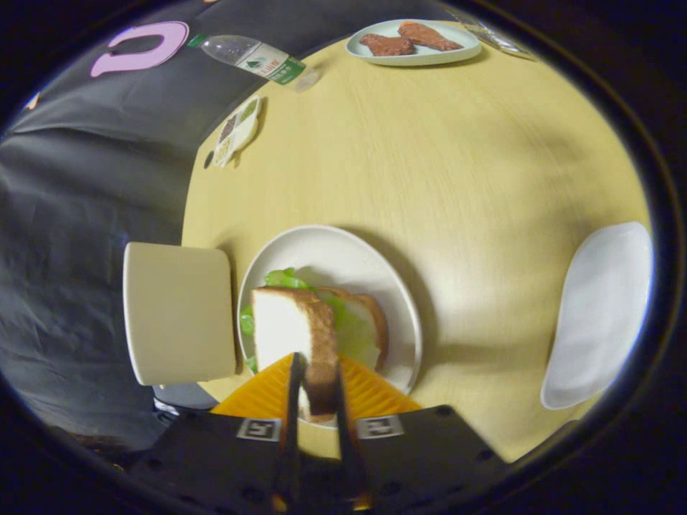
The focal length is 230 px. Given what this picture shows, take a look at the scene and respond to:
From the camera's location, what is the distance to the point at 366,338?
0.498ft

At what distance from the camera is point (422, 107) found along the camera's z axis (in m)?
0.179

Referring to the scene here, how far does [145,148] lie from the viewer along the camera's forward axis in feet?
1.639

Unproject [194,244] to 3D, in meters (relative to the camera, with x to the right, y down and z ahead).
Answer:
(-0.340, -0.037, 0.461)

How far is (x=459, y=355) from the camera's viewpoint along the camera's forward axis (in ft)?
0.466

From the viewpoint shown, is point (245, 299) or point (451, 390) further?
point (245, 299)

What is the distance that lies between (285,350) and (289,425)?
73 mm

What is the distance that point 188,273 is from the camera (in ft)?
0.858

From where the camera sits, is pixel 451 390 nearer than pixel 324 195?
Yes

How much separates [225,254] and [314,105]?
30.3cm

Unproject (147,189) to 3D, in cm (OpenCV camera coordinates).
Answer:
(-63.3, -27.4, 54.3)

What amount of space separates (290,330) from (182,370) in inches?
9.04

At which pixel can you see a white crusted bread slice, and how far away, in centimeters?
(290, 329), 13.0 centimeters

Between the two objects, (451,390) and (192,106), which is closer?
(451,390)

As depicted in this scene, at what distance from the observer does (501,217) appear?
14.0 cm

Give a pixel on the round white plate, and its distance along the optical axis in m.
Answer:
[353, 250], 0.191 m

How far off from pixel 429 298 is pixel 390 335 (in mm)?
42

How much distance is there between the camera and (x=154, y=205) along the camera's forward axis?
570 millimetres

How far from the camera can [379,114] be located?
20.7 cm
